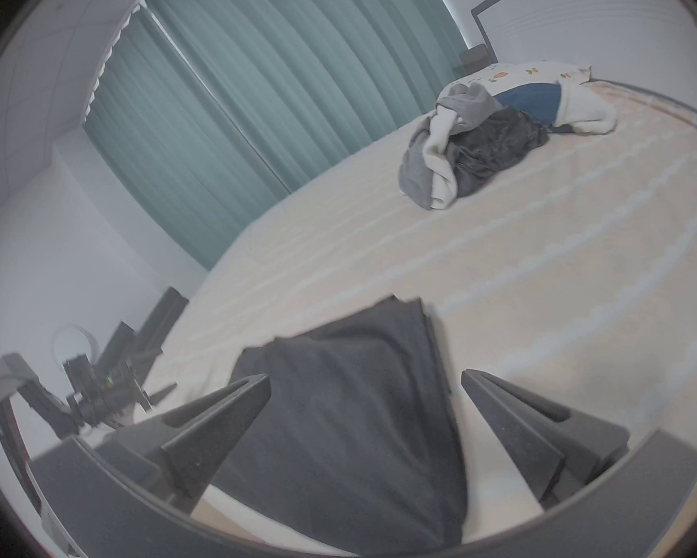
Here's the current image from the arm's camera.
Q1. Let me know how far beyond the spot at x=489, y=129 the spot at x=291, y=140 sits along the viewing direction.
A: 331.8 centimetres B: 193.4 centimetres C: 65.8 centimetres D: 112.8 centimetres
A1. D

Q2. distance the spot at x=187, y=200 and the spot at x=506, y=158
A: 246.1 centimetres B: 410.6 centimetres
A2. A

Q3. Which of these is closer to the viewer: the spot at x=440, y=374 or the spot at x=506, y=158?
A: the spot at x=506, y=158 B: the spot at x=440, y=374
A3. B

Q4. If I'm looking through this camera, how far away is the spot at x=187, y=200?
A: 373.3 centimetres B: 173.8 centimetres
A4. B

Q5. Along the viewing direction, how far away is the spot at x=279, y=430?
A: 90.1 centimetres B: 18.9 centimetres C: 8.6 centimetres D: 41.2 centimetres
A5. B

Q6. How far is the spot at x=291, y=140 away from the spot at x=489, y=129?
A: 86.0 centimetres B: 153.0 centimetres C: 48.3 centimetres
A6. B

